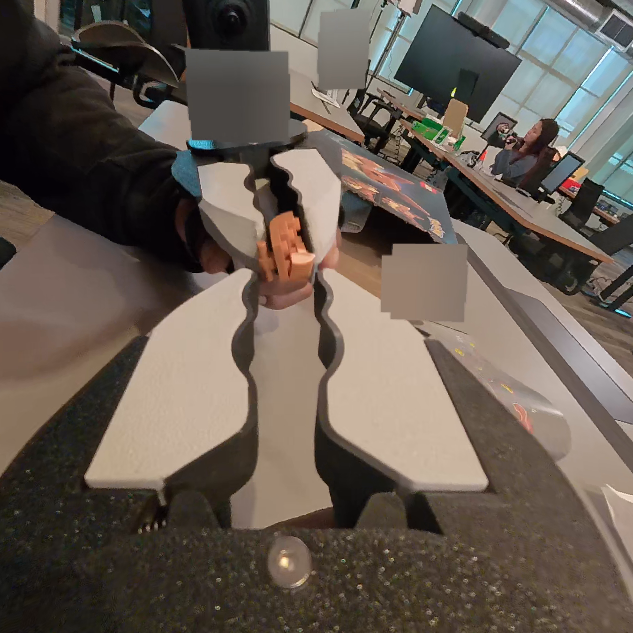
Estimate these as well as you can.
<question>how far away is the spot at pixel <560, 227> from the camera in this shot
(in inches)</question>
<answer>100.5 in</answer>
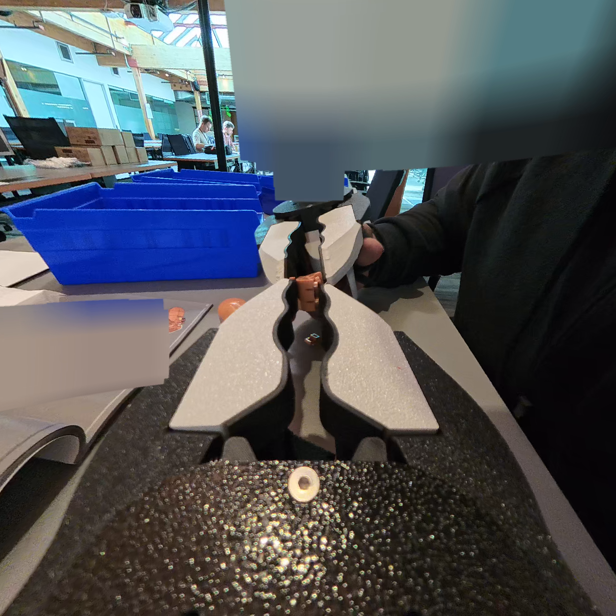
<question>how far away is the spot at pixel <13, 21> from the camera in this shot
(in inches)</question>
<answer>183.2 in</answer>
